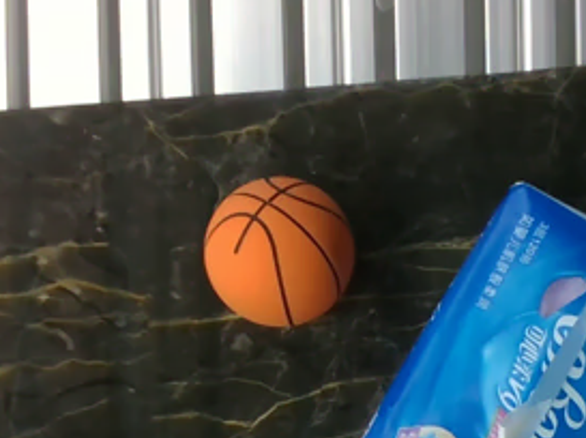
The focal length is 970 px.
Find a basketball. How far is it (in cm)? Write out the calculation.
Location: (275, 243)
Opposite edges: (204, 251), (353, 251)
Apparent size = 353 − 204 = 149 px
Physical size ≈ 5.7 cm
Distance from the camera = focal length × physical size ÷ apparent size = 970 × 5.7 ÷ 149 = 37.1 cm
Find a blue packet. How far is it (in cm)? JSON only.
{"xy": [548, 359], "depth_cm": 37.1}
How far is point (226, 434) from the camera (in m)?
0.42
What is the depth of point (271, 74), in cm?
42.4
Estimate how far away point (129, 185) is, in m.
0.42
